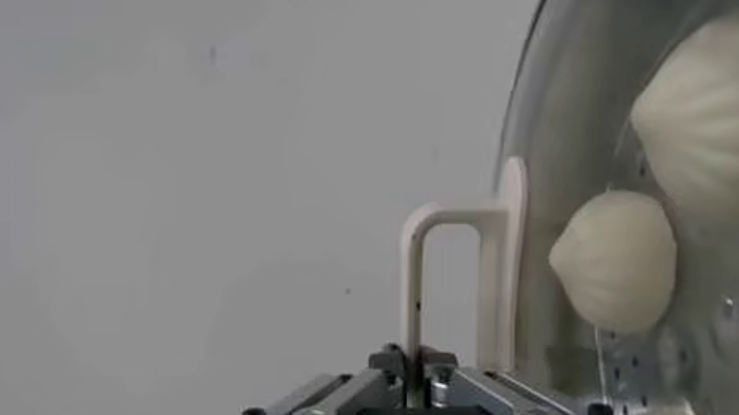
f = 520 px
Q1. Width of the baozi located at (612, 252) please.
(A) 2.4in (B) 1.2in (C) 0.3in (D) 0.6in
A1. (A) 2.4in

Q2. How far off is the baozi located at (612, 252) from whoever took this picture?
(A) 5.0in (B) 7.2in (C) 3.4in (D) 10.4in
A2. (D) 10.4in

